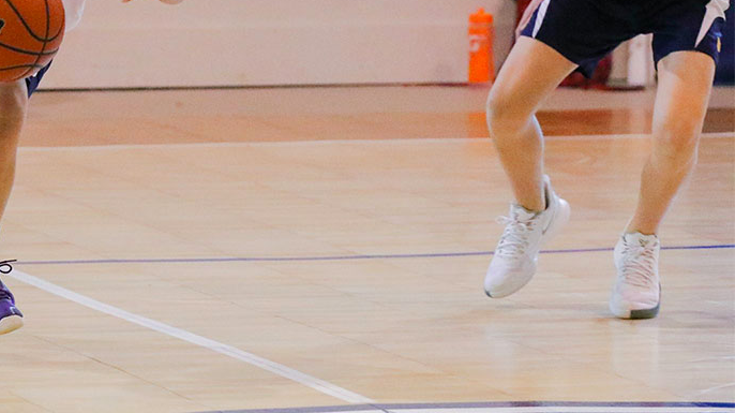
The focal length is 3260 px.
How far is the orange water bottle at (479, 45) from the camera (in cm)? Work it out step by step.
Edge pixels: (480, 7), (480, 84)
Physical size ≈ 36.6 cm
Size in the image = 84 − 7 = 77 px
Distance from the camera = focal length × physical size ÷ size in the image = 3260 × 36.6 ÷ 77 = 1549.6 cm
